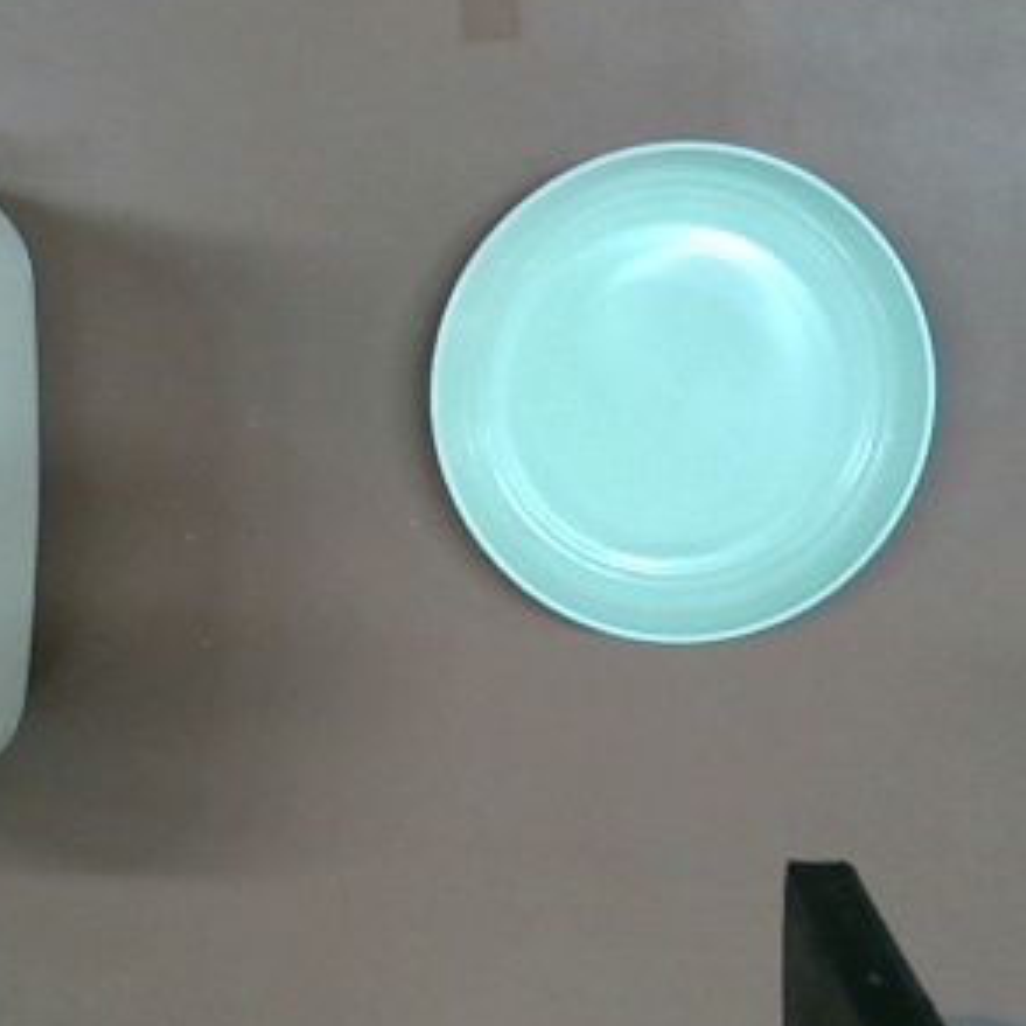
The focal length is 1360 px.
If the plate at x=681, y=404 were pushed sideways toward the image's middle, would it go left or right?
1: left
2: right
1
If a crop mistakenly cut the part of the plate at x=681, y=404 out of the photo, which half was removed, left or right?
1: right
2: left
1
